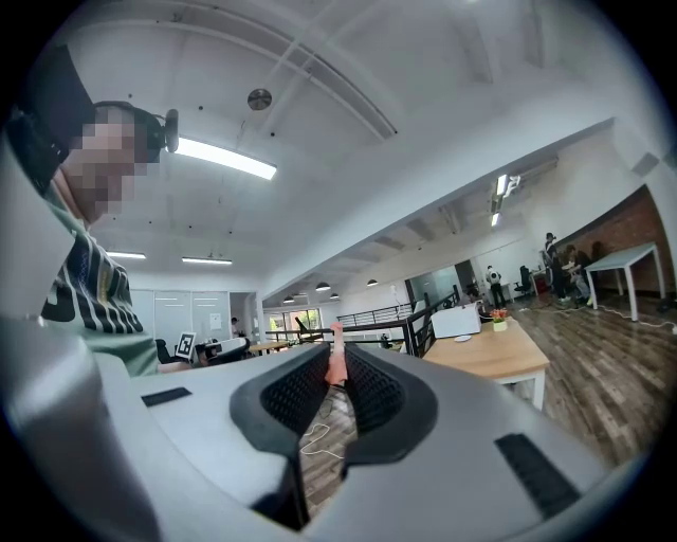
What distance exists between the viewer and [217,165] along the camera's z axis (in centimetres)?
198.0

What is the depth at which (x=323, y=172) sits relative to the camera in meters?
2.655

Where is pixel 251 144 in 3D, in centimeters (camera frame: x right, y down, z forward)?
(-130.5, -179.7, 182.9)

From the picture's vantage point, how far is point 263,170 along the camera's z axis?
59.18 inches

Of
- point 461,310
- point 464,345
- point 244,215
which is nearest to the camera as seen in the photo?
point 464,345

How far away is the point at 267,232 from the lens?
4247mm

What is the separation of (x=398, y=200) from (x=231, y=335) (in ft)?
17.256

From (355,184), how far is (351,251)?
1.061 metres

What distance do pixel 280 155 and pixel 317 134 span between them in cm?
67.0

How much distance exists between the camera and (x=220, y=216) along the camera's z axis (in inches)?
125.12

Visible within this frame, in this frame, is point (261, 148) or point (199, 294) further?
point (199, 294)

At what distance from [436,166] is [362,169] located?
114.3 centimetres

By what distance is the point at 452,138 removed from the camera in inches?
51.03

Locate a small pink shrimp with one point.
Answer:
[335, 359]

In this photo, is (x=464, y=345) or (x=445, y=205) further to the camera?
(x=445, y=205)

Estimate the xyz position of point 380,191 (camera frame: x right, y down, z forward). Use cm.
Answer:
(55.0, -102.7, 202.1)

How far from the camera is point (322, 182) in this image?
2915mm

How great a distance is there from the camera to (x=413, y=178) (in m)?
1.674
